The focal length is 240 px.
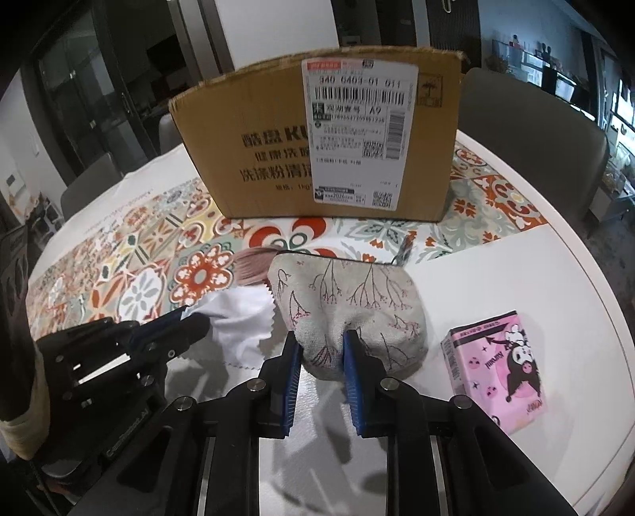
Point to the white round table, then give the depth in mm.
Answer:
(516,270), 161 mm

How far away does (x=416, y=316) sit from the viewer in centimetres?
12.8

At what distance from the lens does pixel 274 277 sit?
14.2 centimetres

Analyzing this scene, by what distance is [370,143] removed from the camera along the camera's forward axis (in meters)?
0.155

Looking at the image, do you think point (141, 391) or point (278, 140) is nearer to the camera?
point (141, 391)

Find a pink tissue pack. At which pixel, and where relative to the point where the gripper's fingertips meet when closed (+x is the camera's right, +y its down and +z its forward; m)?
(500,364), offset (0.098, 0.014, -0.028)

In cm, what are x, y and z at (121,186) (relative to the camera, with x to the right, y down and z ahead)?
(-56.9, -24.9, 49.2)

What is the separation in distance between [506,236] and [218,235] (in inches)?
11.63

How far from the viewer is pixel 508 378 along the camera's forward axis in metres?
0.095

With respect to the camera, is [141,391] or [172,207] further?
[172,207]

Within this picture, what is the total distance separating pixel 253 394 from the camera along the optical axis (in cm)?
7.2

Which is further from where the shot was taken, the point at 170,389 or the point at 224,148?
the point at 224,148

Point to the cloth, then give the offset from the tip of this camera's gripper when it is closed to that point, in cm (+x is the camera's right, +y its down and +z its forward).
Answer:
(242, 317), offset (-5.0, -0.9, 1.6)

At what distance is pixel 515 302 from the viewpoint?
0.146 meters

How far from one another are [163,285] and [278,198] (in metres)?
0.149

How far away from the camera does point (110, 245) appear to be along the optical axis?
0.302 m

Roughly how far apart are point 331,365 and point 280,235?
0.483 ft

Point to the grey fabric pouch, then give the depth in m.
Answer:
(349, 293), 0.136 m

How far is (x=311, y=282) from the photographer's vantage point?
0.450 ft

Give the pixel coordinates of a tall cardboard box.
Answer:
(258, 158)

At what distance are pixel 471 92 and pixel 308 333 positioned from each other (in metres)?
0.551

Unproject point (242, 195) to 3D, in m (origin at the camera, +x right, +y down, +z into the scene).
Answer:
(-0.076, -0.075, 0.221)
